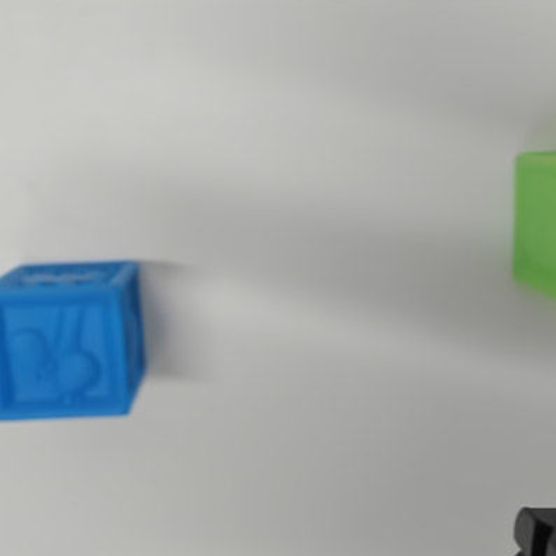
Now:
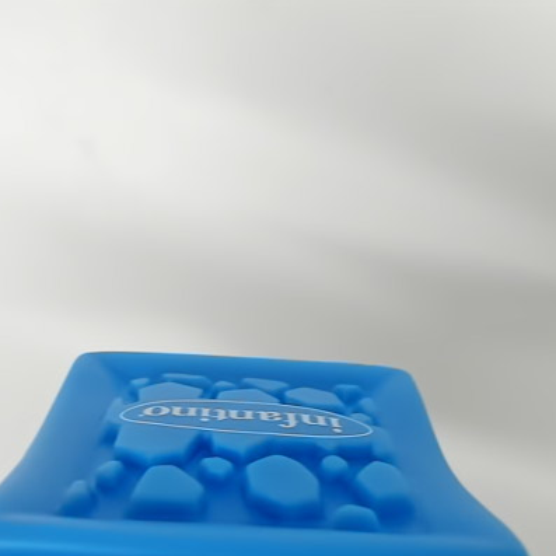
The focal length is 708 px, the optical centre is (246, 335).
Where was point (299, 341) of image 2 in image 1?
[221, 319]
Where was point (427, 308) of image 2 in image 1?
[319, 283]
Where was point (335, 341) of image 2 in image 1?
[250, 316]
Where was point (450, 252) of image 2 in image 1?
[330, 237]
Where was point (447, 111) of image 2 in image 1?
[310, 127]
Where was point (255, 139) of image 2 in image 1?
[164, 165]
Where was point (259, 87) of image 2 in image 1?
[162, 125]
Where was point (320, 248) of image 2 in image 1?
[227, 244]
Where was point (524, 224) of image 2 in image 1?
[385, 208]
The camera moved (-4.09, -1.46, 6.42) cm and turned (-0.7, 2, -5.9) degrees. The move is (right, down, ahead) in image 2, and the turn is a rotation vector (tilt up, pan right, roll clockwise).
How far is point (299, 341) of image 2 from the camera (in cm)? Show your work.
Same point in image 1: (221, 319)
Lens distortion: small
Corrected for the turn = (221, 319) rotated by (0.7, -2, 5.9) degrees = (198, 307)
Disparity in x = 198 - 299 = -101 px
Pixels from centre = 198 - 246 = -48 px
Depth = (focal length · move right - pixels from centre · move ahead) / disparity = (708 · (-4.09) - (-48) · 6.42) / (-101) = (-2895.72 - (-308.16)) / (-101) = -2587.56 / (-101) = 25.6 cm
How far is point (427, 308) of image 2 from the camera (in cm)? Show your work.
Same point in image 1: (319, 283)
Lens distortion: small
Corrected for the turn = (319, 283) rotated by (0.7, -2, 5.9) degrees = (300, 281)
Disparity in x = 300 - 427 = -127 px
Pixels from centre = 300 - 246 = 54 px
Depth = (focal length · move right - pixels from centre · move ahead) / disparity = (708 · (-4.09) - 54 · 6.42) / (-127) = (-2895.72 - 346.68) / (-127) = -3242.4 / (-127) = 25.5 cm
